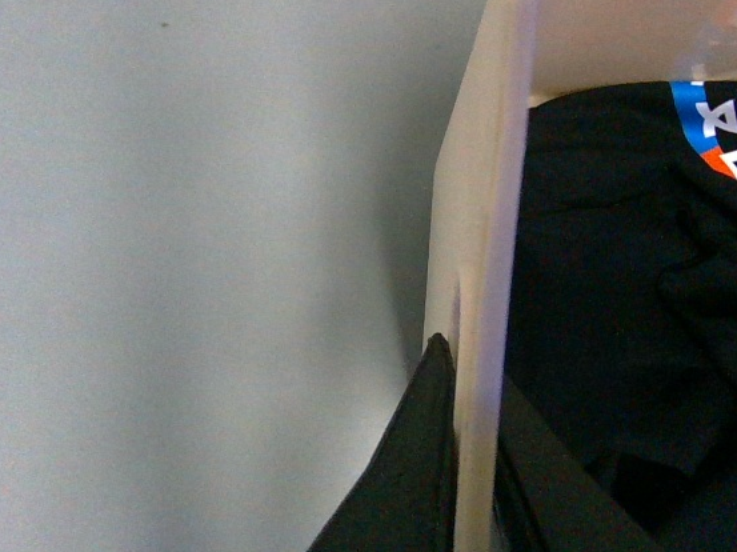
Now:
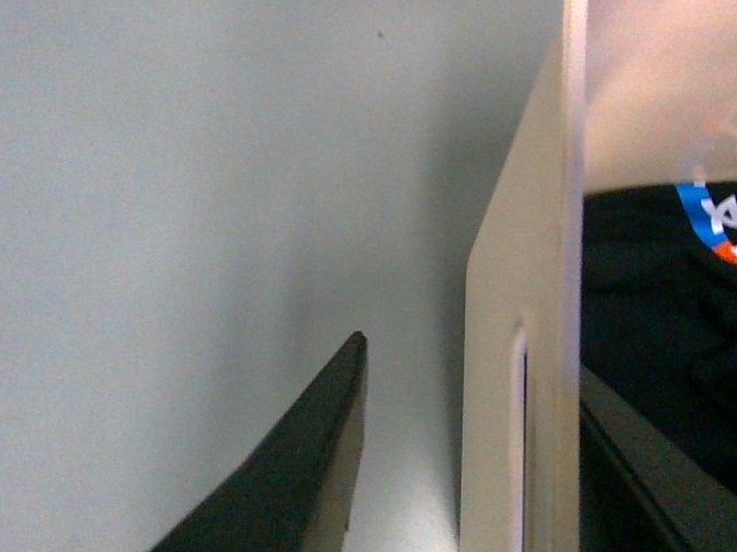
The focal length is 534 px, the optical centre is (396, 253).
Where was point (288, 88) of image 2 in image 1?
[241, 29]
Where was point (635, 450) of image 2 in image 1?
on the gripper
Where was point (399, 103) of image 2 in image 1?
[351, 44]
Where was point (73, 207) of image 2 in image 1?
[32, 149]
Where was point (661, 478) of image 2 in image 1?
on the gripper
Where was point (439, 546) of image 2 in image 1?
hidden
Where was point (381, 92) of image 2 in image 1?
[333, 33]
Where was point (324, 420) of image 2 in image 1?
on the gripper
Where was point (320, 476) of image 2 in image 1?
on the gripper
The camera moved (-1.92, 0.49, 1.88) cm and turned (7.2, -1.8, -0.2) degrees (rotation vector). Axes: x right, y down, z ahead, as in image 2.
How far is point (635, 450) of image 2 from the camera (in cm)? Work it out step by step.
Match in image 1: it moves with the camera, so can't triangulate
Estimated depth ≈ 7.1 cm
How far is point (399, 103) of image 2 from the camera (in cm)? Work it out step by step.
Match in image 1: (351, 44)
Lens distortion: small
With the camera's turn undone = (351, 44) rotated by (-7.2, 1.8, 0.2) degrees = (370, 118)
Parallax in x = 370 - 399 = -29 px
Pixels from centre = 370 - 396 = -26 px
Depth = (focal length × move right - pixels from centre × move ahead) / parallax = (534 × (-1.92) - (-26) × 1.88) / (-29) = (-1025.28 - (-48.88)) / (-29) = -976.4 / (-29) = 33.7 cm
